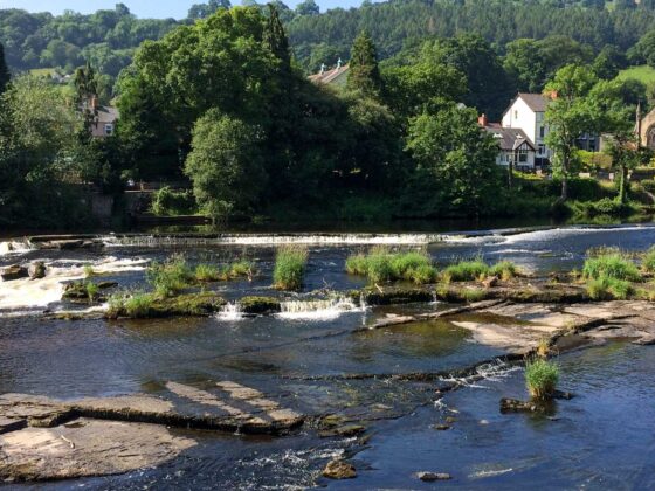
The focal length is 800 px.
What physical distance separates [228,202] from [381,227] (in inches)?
493

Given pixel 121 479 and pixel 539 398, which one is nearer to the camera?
pixel 121 479

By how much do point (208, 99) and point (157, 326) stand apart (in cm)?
4130

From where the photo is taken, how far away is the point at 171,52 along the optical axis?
6986 centimetres

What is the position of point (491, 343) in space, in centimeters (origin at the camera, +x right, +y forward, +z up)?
(534, 2592, -317)

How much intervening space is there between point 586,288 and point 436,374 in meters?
13.5

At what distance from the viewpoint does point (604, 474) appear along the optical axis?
53.2 feet

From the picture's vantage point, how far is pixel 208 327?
2875cm

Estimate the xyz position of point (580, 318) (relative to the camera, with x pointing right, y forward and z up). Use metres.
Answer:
(9.25, 29.07, -2.67)

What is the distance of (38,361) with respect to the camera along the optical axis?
2450 centimetres

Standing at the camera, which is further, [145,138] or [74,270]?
[145,138]

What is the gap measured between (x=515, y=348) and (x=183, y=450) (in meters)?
11.9

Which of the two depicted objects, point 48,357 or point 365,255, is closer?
point 48,357

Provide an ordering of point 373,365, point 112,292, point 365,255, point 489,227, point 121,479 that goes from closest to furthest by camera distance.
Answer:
point 121,479 → point 373,365 → point 112,292 → point 365,255 → point 489,227

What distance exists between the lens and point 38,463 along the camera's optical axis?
54.6 ft

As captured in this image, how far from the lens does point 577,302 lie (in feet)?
105

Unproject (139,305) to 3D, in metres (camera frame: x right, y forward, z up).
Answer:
(-7.06, 30.47, -2.27)

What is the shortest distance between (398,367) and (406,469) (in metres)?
7.00

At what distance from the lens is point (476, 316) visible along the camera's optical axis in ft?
99.0

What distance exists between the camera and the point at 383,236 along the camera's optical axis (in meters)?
54.2

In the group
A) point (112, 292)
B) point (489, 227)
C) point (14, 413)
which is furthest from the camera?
point (489, 227)

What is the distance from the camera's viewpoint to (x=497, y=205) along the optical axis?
73945 mm

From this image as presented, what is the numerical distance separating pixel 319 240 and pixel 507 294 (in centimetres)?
2226
